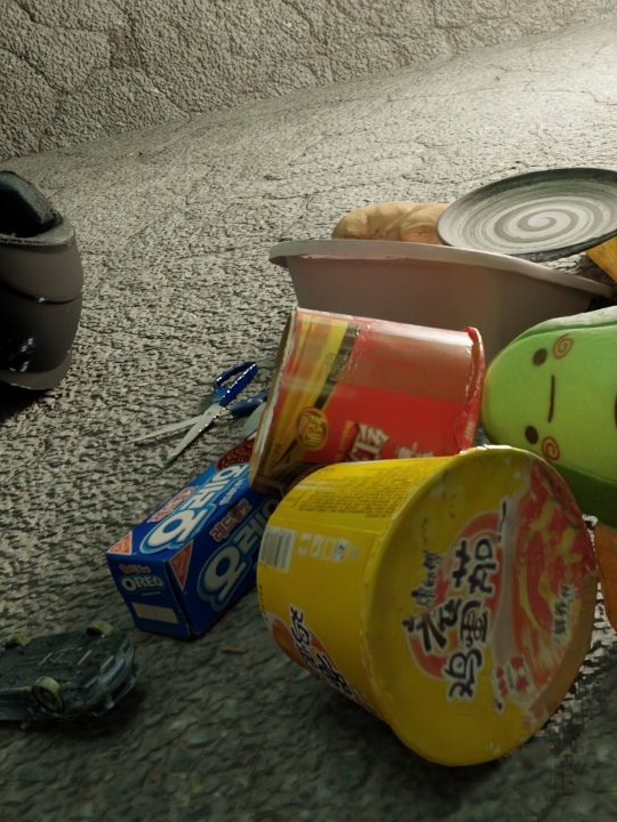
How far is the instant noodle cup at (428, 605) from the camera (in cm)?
49.2
